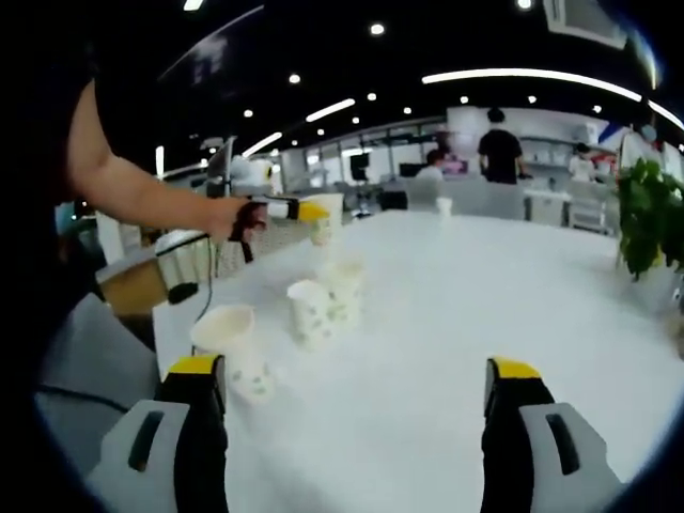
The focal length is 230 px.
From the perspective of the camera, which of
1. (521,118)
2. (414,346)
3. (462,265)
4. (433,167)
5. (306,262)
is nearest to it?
(414,346)

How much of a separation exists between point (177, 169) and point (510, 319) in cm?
654.2

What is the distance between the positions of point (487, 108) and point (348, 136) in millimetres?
3392

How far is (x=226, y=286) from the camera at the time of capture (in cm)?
52.0

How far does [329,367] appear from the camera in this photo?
0.258 meters

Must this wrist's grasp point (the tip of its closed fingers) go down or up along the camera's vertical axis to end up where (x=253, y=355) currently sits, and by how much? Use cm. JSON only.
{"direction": "down", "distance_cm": 3.5}

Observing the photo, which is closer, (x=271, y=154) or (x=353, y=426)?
(x=353, y=426)

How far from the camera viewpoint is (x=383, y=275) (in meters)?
0.489

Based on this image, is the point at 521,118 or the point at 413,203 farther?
the point at 521,118

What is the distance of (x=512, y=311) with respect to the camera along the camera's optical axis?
294 mm

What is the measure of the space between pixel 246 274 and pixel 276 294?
0.641ft

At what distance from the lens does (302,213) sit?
341 millimetres

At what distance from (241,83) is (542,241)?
389.4 cm

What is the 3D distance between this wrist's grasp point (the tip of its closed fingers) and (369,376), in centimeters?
13.5

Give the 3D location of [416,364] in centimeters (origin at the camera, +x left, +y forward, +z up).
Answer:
(-7.5, 24.2, -12.5)

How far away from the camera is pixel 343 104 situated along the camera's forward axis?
3677 millimetres

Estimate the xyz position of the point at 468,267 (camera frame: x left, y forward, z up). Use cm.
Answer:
(-26.1, 46.6, -1.7)

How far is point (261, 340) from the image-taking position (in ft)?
1.035

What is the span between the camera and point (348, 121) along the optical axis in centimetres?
495.9

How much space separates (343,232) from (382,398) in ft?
2.398

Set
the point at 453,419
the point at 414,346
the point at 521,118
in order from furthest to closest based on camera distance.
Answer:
the point at 521,118 > the point at 414,346 > the point at 453,419

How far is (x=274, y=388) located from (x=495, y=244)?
66.2 cm

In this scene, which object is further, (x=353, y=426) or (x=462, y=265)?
(x=462, y=265)

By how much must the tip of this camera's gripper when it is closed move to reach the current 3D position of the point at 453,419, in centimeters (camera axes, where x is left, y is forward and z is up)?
(-8.5, 3.5, -9.8)

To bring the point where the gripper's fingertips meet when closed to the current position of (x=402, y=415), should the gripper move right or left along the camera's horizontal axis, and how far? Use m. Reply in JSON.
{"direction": "right", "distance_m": 0.037}

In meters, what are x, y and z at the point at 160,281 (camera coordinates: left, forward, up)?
(1.629, 1.406, -0.183)

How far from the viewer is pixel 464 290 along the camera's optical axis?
38.1cm
